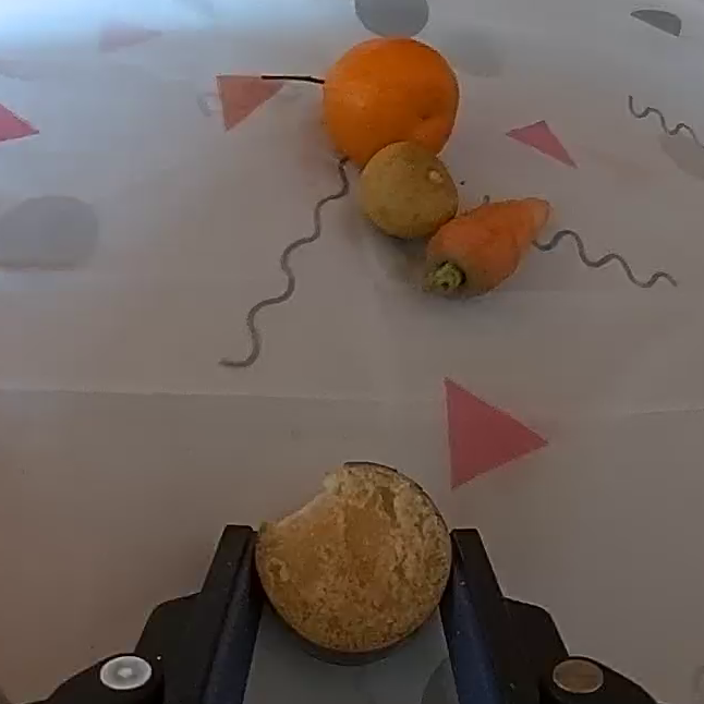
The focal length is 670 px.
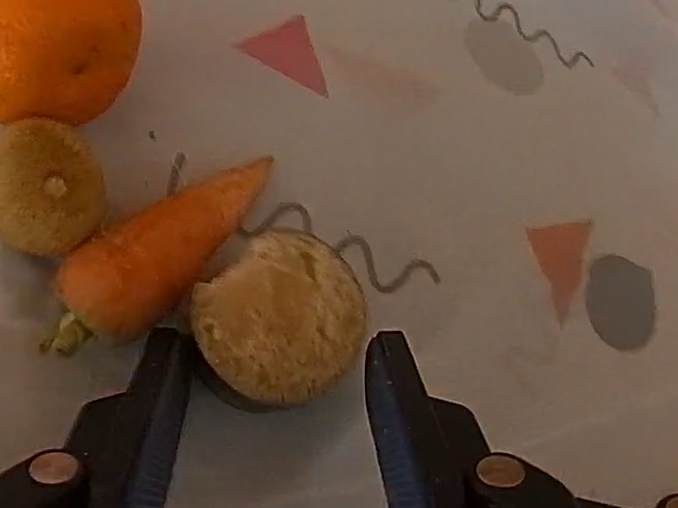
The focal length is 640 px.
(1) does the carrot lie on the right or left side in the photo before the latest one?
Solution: Right.
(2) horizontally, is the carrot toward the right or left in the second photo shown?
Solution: Left.
